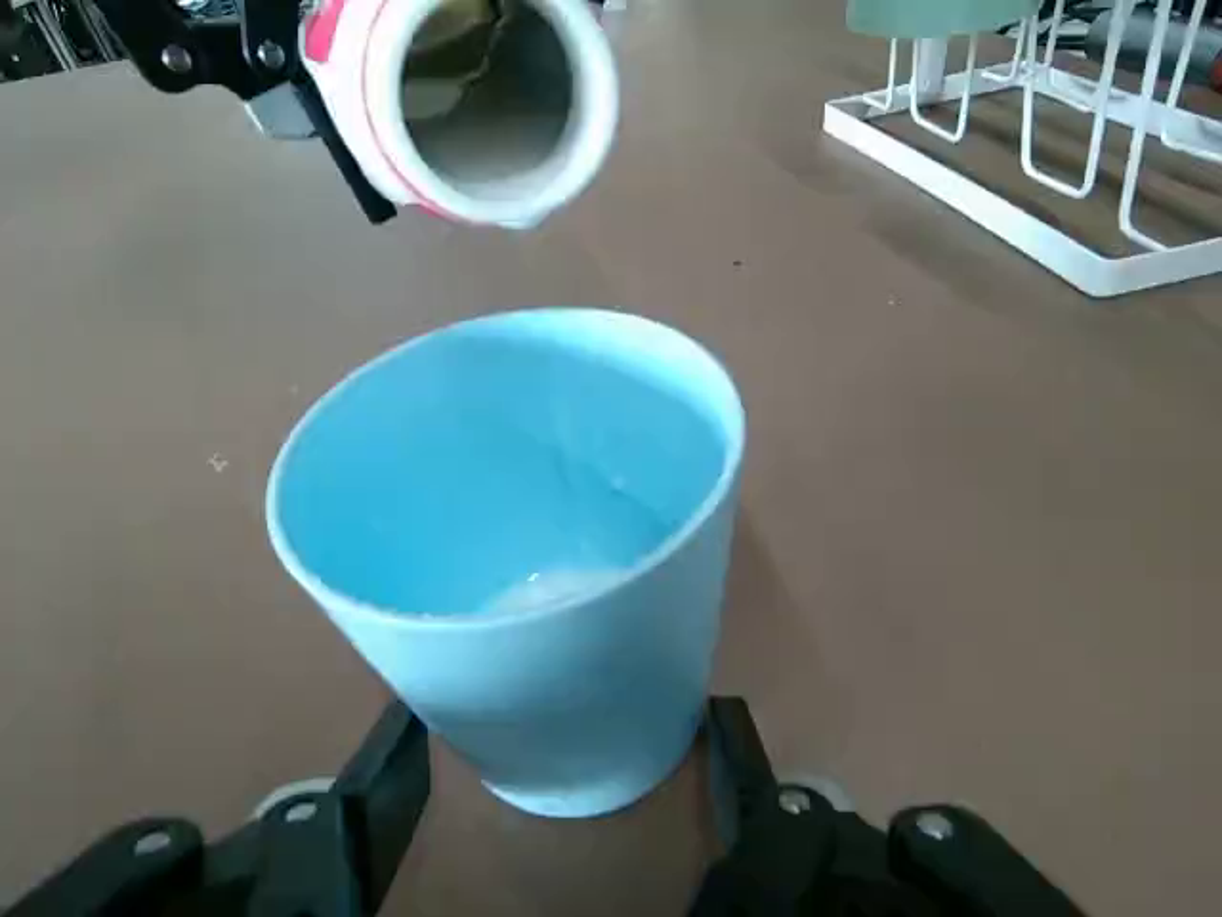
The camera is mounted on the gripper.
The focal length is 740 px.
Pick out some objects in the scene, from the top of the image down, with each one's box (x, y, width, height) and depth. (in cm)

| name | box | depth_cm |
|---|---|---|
| white wire rack | [823, 0, 399, 298] | 42.7 |
| light blue plastic cup | [267, 309, 478, 507] | 17.0 |

